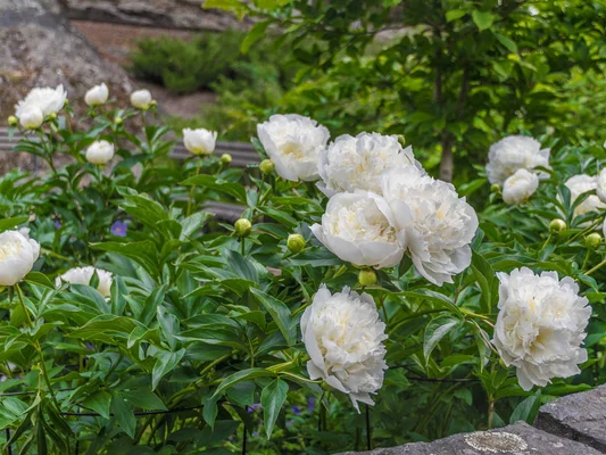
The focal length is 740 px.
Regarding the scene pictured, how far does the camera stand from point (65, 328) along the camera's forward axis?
4.47 feet

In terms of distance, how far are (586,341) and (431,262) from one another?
33.0 inches

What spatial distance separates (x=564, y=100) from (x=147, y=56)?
4927 mm

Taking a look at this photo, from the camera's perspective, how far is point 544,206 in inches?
78.5

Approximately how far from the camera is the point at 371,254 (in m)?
1.00

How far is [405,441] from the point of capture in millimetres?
1705

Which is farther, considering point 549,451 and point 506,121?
point 506,121

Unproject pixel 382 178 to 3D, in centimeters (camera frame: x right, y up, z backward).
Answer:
(11, 7, -105)

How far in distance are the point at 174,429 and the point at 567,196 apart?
42.6 inches

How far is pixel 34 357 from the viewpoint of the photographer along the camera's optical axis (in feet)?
5.44

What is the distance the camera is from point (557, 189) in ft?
6.19

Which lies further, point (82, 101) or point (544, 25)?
point (82, 101)

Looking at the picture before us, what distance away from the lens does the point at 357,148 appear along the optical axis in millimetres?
1157

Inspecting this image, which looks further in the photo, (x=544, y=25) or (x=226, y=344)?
(x=544, y=25)

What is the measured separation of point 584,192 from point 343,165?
815mm

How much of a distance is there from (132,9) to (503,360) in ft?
28.1

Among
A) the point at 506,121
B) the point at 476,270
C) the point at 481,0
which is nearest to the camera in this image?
the point at 476,270

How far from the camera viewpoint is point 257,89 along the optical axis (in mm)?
7694

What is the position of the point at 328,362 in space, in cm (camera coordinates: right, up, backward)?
(3, -19, -102)

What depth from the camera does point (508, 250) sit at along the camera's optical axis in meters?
1.60

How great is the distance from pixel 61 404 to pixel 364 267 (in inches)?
27.2

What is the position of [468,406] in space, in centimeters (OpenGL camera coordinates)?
(40, -43, -179)

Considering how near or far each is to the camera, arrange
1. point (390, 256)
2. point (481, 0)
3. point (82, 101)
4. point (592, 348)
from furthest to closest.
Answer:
point (82, 101), point (481, 0), point (592, 348), point (390, 256)
